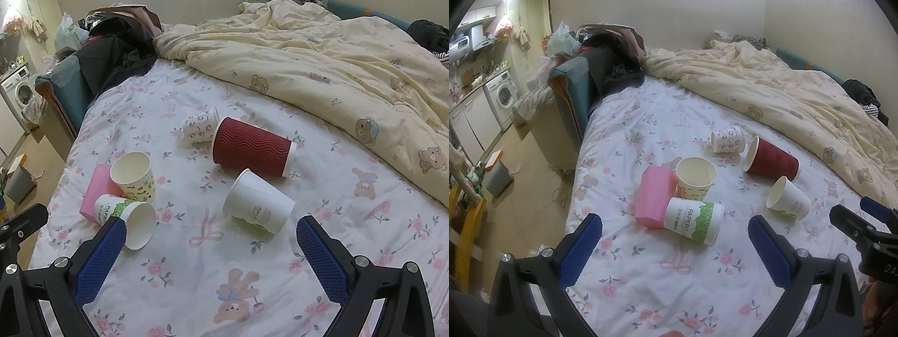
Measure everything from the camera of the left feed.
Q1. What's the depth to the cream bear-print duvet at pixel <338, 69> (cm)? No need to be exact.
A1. As far as I can tell, the cream bear-print duvet at pixel <338, 69> is 44 cm from the camera.

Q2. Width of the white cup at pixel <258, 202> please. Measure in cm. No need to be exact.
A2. Side to side, the width of the white cup at pixel <258, 202> is about 6 cm.

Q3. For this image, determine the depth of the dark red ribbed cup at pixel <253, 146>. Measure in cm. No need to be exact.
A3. The estimated depth of the dark red ribbed cup at pixel <253, 146> from the camera is 32 cm.

